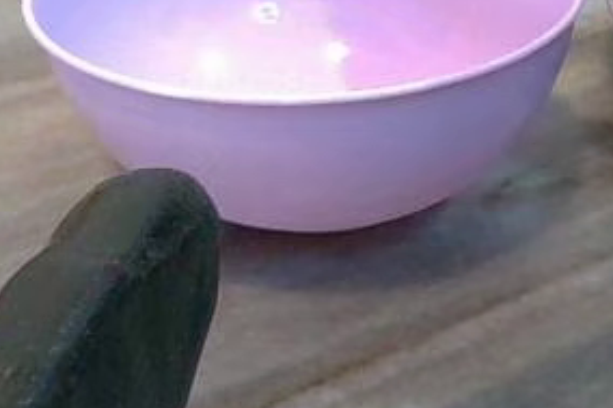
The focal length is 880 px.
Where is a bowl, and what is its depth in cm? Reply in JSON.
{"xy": [333, 52], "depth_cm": 28.7}
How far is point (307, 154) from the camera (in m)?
0.18
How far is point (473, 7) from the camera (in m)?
0.27
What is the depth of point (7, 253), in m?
0.23
